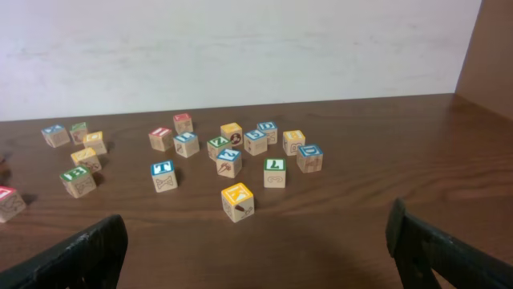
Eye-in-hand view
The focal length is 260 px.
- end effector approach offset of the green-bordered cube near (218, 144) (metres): 0.305
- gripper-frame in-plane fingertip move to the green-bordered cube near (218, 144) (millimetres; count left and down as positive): 59, 102
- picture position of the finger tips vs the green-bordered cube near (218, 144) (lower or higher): lower
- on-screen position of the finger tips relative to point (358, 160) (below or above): below
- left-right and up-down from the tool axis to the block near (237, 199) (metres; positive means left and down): 0.020, 0.115
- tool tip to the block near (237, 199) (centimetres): 21.3
